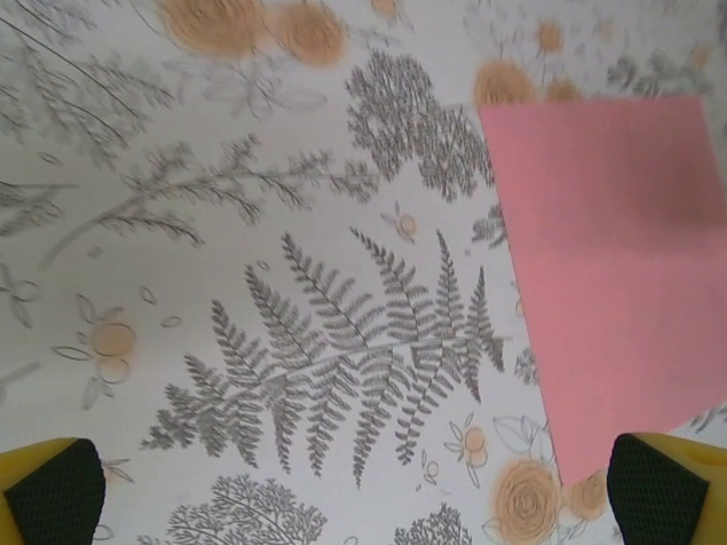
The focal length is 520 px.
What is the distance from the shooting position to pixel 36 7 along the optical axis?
0.555ft

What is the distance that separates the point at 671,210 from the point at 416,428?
0.709 ft

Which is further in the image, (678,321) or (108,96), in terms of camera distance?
(678,321)

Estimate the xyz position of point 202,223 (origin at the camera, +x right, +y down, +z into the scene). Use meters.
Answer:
(-0.059, -0.018, 0.188)

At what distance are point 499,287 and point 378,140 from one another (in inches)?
3.51

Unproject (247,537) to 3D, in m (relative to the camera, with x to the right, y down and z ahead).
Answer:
(-0.041, 0.095, 0.184)

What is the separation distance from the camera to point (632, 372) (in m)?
0.286

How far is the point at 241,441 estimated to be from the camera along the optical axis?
18.6 cm

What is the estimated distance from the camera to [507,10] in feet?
0.891

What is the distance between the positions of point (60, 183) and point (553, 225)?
223 mm

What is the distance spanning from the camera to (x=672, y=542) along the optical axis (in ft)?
0.257

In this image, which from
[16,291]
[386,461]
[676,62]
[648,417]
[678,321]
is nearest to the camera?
[16,291]

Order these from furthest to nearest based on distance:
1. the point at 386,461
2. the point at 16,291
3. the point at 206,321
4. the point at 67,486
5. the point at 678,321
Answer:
the point at 678,321 > the point at 386,461 > the point at 206,321 > the point at 16,291 > the point at 67,486

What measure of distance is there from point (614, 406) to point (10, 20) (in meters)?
0.312

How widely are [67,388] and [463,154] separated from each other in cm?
19.0

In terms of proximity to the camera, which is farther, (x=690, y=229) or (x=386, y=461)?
(x=690, y=229)

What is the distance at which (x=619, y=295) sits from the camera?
0.944 ft

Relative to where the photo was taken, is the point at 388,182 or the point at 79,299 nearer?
the point at 79,299

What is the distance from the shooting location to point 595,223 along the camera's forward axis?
0.936ft

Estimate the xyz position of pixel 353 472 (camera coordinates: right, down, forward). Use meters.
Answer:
(-0.004, 0.079, 0.205)

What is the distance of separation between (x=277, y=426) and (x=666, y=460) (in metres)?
0.141

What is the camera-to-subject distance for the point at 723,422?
32.0cm

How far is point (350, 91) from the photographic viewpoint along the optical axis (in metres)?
0.223
